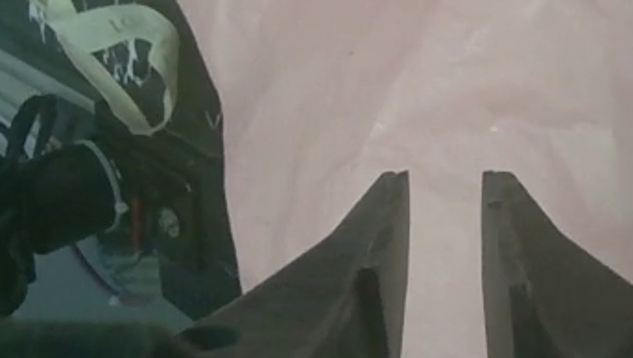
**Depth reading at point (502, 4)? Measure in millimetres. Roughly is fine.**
288 millimeters

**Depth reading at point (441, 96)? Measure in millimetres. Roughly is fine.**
321 millimeters

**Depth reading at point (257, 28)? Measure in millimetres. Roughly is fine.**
389 millimeters

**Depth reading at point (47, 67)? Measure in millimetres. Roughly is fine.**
623 millimeters

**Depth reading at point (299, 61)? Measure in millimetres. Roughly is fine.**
369 millimeters

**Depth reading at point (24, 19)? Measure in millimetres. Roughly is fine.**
619 millimeters

